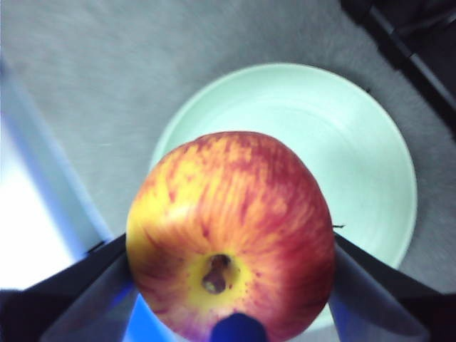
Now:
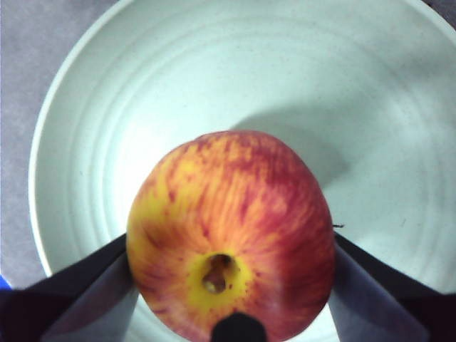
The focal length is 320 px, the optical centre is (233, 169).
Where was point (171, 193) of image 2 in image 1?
moved
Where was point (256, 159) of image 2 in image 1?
moved
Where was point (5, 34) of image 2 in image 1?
[139, 97]
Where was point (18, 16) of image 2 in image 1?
[148, 88]
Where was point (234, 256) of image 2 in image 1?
moved
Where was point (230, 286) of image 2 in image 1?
moved
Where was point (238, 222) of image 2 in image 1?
moved
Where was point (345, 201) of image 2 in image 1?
[323, 192]
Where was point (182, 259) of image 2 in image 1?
moved
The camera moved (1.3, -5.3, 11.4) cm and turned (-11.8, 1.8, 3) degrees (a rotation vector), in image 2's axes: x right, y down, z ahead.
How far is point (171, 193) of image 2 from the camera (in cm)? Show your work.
In image 1: it moved, so can't triangulate
Depth by eye ~ 8.5 cm
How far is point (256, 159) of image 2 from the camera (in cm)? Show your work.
In image 1: it moved, so can't triangulate
Depth by eye ~ 8.9 cm
